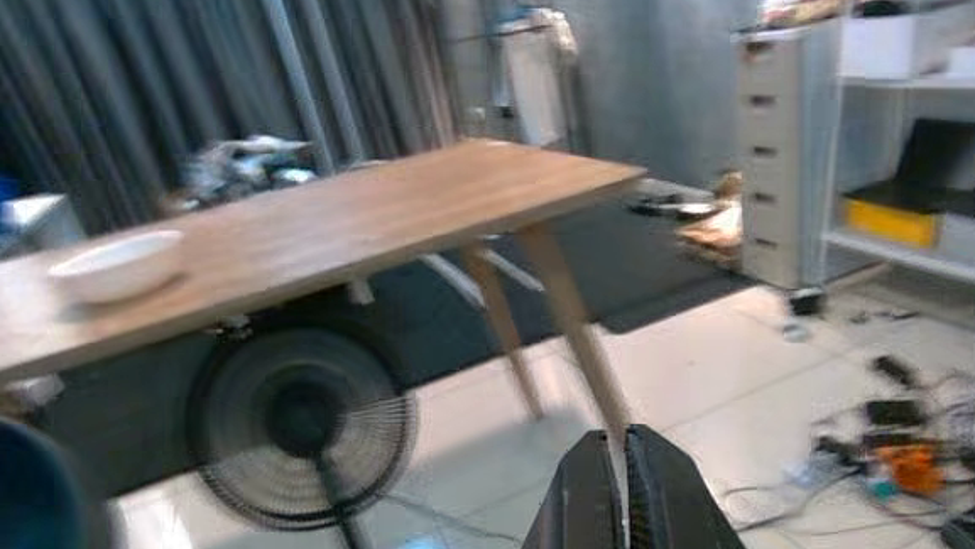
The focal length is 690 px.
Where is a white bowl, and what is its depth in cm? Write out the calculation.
Position in the image: (115, 266)
Opposite edges: (55, 286), (180, 251)
Size in the image = sqrt((180 - 55)**2 + (286 - 251)**2) = 130 px
True size ~ 15.0 cm
Depth = focal length * true size / size in the image = 690 * 15.0 / 130 = 79.6 cm
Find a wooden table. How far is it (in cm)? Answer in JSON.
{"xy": [323, 228], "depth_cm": 88.8}
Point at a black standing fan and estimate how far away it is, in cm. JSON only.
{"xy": [305, 428], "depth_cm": 96.3}
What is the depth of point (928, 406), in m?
1.40
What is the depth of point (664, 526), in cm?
8.1
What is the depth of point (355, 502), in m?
0.97
